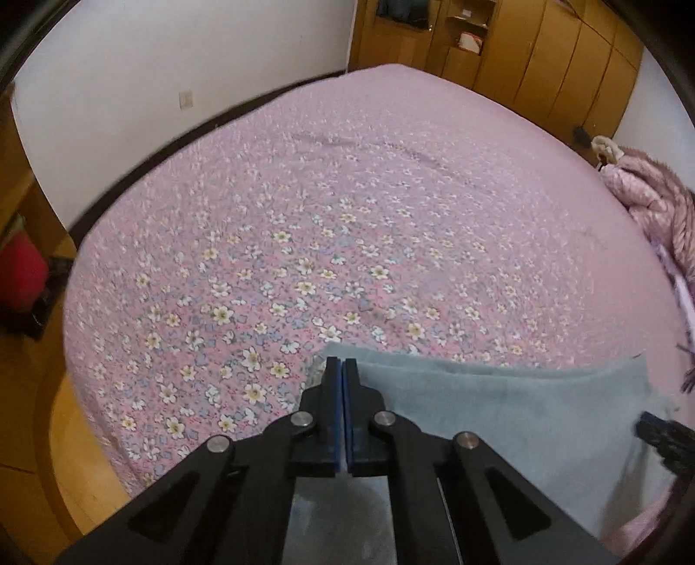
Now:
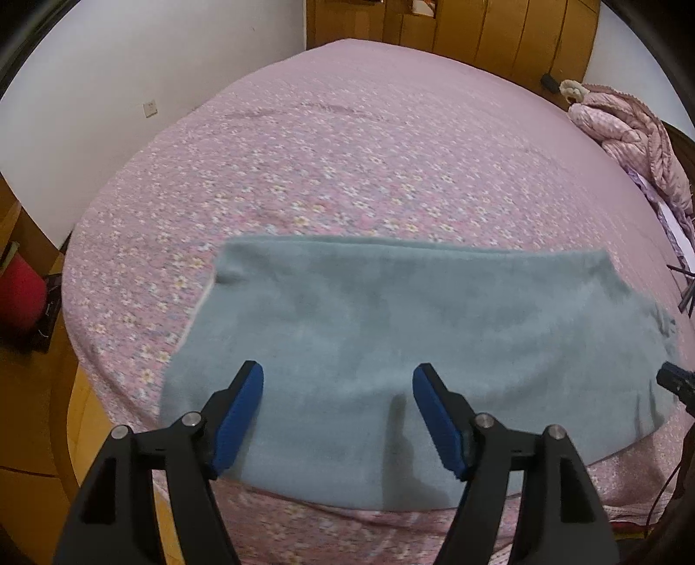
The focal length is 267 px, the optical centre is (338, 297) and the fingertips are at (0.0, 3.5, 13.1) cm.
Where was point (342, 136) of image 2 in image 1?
[438, 202]
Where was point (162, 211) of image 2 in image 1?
[215, 263]
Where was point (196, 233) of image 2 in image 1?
[276, 321]
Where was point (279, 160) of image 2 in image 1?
[375, 223]
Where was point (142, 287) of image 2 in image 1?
[193, 387]
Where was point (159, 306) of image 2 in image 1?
[223, 421]
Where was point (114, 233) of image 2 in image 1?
[141, 277]
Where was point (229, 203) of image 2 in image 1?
[315, 278]
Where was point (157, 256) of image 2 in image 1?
[215, 344]
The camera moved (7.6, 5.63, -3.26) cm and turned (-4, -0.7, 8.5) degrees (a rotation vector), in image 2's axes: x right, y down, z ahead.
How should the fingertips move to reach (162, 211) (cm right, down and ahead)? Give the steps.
Match in image 1: (215, 263)
Lens distortion: too large to triangulate
Depth by eye: about 19.1 cm
Right of the camera: about -15.7 cm
Down from the camera: about -7.8 cm
From the fingertips = (right, down, depth) - fingertips = (-15.7, -7.8, 19.1) - (0.0, 3.5, 13.1) = (-15.7, -11.3, 6.0) cm
Between the fingers? no
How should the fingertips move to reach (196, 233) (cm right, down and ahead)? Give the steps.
Match in image 1: (276, 321)
Lens distortion: too large to triangulate
Depth by eye: about 18.0 cm
Right of the camera: about -10.9 cm
Down from the camera: about -5.0 cm
From the fingertips = (right, down, depth) - fingertips = (-10.9, -5.0, 18.0) - (0.0, 3.5, 13.1) = (-10.9, -8.5, 4.9) cm
Between the fingers? no
